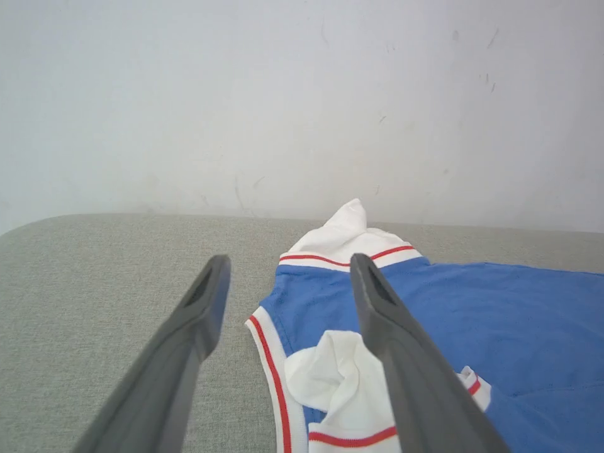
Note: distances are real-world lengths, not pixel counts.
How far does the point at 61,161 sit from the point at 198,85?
0.867 feet

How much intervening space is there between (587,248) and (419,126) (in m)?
0.312

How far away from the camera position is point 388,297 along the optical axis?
0.086 m

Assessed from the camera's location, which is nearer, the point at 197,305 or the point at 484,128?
the point at 197,305

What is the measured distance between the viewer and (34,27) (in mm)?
388

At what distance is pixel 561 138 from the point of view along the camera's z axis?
0.580m

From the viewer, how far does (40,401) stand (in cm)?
20.1

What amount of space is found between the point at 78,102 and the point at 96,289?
0.326m

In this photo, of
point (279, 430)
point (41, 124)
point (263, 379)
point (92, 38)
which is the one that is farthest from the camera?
point (41, 124)

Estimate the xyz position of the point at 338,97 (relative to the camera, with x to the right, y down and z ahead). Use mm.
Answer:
(58, -206, 489)

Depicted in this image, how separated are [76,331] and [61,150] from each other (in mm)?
379

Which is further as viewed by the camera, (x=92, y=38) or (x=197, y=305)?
(x=92, y=38)

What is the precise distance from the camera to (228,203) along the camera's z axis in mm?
577

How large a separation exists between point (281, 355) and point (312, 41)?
0.418 meters

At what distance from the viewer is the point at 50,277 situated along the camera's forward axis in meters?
0.299

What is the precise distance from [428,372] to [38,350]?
0.950 feet

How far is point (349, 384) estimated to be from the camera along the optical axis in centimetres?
20.0

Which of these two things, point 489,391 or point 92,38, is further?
point 92,38

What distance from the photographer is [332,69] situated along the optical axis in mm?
465

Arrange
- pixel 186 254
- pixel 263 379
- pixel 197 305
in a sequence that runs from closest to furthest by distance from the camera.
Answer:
pixel 197 305 < pixel 263 379 < pixel 186 254

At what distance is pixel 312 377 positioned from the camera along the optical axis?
0.209 m

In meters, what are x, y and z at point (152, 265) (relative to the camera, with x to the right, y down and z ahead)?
(-0.155, 0.041, 0.322)

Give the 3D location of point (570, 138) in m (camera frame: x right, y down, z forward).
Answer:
(0.519, -0.171, 0.582)
